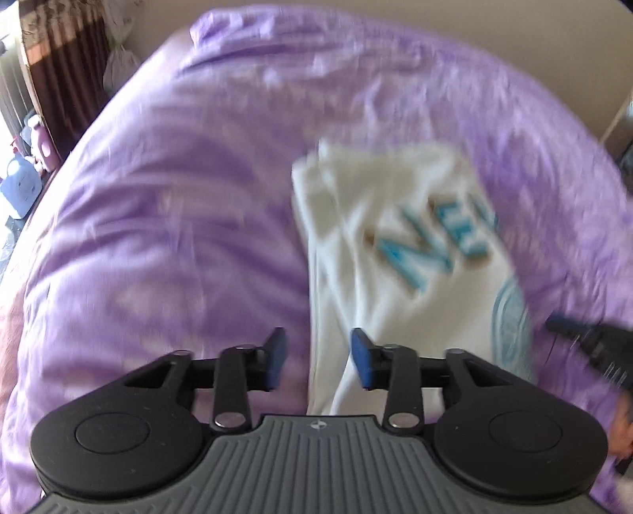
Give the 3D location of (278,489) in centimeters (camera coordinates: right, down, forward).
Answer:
(-0.7, 4.1, 4.1)

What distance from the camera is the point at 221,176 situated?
26.8 cm

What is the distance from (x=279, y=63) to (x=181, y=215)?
35.8 centimetres

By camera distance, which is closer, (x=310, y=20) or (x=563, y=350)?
(x=563, y=350)

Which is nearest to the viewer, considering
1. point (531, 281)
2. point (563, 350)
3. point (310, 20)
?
point (563, 350)

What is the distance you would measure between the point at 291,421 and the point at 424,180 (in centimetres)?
30.3

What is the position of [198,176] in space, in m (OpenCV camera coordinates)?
(-0.113, -0.084, 0.255)

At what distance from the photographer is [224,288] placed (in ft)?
0.681

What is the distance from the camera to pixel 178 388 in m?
0.069

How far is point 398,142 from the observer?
1.248 feet

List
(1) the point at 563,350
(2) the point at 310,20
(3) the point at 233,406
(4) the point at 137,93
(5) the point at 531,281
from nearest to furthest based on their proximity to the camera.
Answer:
(3) the point at 233,406 < (1) the point at 563,350 < (5) the point at 531,281 < (4) the point at 137,93 < (2) the point at 310,20

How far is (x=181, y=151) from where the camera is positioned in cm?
25.7

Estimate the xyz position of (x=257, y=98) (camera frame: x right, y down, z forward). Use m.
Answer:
(-0.079, -0.218, 0.339)

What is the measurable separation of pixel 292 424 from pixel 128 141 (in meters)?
0.317

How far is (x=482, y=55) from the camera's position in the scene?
78.9 centimetres

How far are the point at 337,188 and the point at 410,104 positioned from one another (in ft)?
1.015

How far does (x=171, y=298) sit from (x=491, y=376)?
0.613 ft

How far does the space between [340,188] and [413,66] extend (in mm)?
570

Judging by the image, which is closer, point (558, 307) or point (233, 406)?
point (233, 406)

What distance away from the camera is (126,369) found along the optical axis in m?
0.140

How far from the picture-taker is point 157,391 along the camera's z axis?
6.5 centimetres

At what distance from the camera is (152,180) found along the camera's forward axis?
233 millimetres
